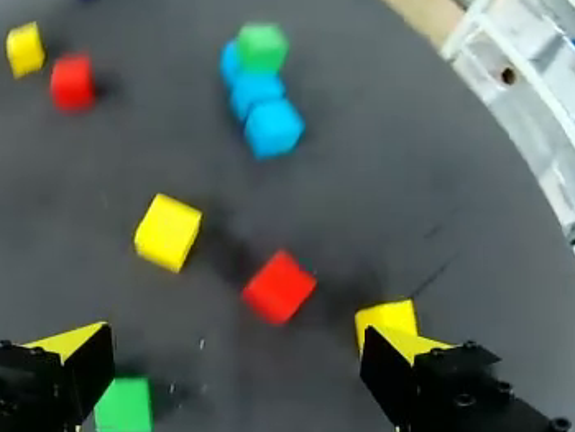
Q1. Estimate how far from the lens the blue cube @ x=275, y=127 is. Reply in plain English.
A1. Looks like 25.1 cm.

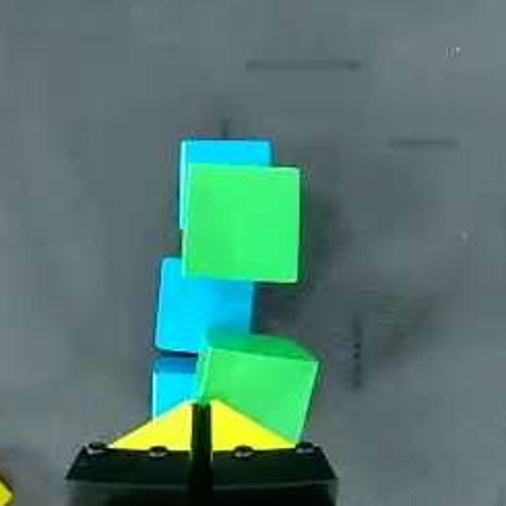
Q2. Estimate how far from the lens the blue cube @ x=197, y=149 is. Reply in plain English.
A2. Looks like 14.0 cm.

